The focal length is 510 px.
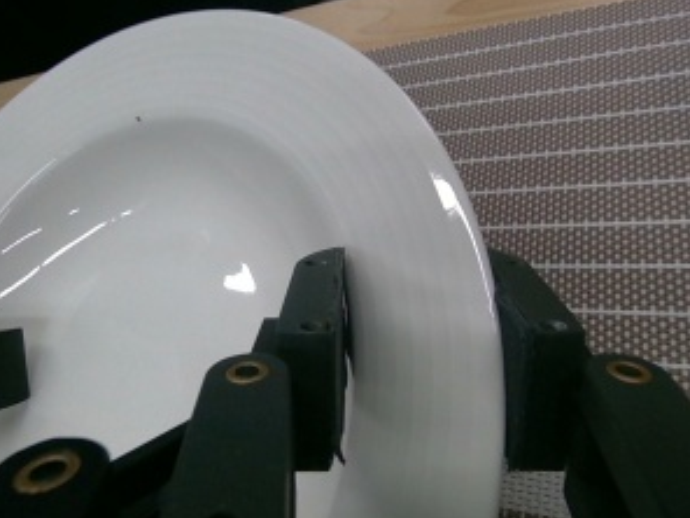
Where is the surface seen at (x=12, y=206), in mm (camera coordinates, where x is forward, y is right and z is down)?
(180, -115, -18)

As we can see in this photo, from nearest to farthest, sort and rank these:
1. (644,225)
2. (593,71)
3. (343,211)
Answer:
(343,211)
(644,225)
(593,71)

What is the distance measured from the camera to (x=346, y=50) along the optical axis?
11.7 centimetres

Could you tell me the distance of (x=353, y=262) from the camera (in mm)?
98

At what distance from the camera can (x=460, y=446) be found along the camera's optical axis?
78 millimetres

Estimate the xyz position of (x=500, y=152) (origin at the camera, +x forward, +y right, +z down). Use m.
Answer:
(0.159, 0.049, -0.034)

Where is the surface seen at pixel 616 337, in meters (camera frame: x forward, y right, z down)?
(0.120, 0.066, 0.019)

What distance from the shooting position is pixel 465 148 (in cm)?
16.6

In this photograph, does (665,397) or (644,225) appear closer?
(665,397)

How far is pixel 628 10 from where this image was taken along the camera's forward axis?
0.16 metres

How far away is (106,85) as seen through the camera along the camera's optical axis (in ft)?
0.56

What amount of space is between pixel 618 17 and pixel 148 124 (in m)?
0.16

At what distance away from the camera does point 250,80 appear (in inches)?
5.38

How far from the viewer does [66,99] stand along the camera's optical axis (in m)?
0.18

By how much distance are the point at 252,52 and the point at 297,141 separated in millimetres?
36

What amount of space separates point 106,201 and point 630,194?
165mm

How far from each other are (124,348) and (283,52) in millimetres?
107

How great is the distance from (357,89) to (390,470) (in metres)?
0.08

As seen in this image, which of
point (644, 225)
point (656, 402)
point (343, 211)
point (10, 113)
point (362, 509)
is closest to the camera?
point (656, 402)

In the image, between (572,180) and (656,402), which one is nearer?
(656,402)

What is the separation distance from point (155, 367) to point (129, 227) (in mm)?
49

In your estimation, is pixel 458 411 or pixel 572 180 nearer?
pixel 458 411

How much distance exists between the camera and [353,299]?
96 mm
